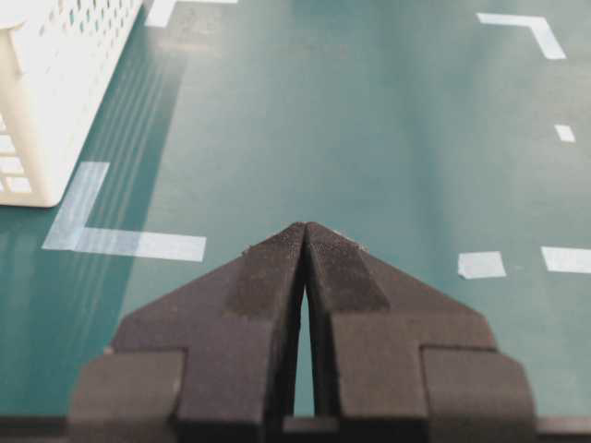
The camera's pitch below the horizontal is 47 degrees.
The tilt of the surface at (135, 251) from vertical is 90 degrees.
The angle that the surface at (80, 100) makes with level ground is 87 degrees.
